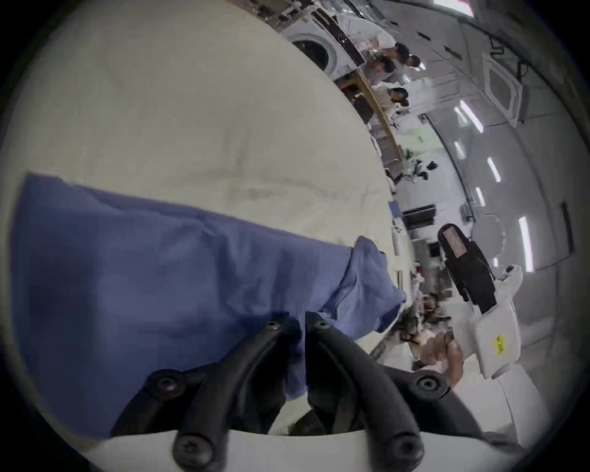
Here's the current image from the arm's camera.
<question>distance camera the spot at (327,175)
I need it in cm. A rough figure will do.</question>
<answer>26 centimeters</answer>
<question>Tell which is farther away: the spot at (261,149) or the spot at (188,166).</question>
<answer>the spot at (261,149)</answer>
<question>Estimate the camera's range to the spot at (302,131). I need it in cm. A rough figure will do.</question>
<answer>23 centimeters</answer>
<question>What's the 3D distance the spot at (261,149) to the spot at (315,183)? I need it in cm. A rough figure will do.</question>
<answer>9 centimeters</answer>
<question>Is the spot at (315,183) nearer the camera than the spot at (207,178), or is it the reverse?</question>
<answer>the spot at (207,178)</answer>
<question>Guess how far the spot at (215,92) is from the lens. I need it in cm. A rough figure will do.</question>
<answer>13 centimeters</answer>
